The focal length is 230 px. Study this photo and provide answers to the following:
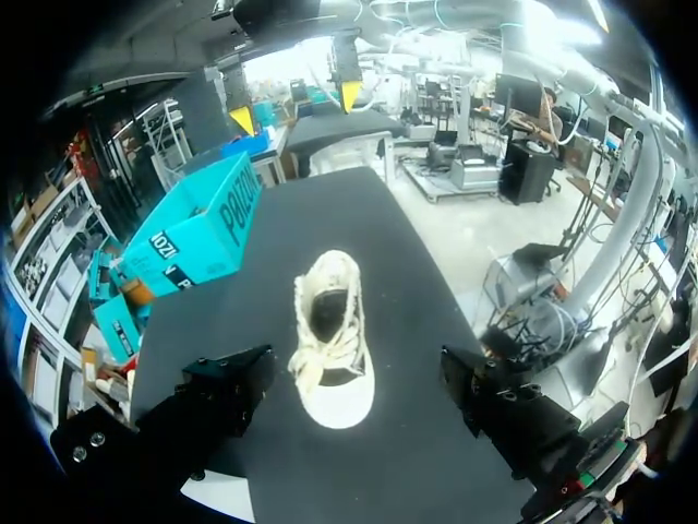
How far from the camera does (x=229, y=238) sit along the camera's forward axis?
0.433m

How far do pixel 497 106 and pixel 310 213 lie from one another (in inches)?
92.49

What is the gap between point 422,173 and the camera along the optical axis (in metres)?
2.052

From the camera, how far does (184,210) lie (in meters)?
0.606

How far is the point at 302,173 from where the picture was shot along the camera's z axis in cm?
128.5

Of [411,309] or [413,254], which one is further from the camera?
[413,254]

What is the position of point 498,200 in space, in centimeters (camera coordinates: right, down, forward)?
(134.1, -64.6, 179.1)

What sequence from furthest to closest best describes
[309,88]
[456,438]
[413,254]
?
[309,88] > [413,254] > [456,438]

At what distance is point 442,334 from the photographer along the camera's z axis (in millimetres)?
312

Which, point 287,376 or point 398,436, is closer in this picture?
point 398,436

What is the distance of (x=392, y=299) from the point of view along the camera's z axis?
36.5cm

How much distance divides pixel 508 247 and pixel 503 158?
38.29 inches

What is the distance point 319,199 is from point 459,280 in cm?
99.2

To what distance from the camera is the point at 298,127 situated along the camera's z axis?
5.030 feet

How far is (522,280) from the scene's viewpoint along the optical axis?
0.831m

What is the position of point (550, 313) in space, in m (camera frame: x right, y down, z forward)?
(0.825, 0.189, 0.706)

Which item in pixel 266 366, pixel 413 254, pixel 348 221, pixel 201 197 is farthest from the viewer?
pixel 201 197

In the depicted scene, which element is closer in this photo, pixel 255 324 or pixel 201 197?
pixel 255 324

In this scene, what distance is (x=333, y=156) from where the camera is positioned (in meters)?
2.693

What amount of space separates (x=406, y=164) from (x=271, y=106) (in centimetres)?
150.1

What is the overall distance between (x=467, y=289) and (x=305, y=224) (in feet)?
3.375

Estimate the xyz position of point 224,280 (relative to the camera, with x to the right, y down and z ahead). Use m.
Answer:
(-0.287, 0.023, 0.444)

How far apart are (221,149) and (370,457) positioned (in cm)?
167.9
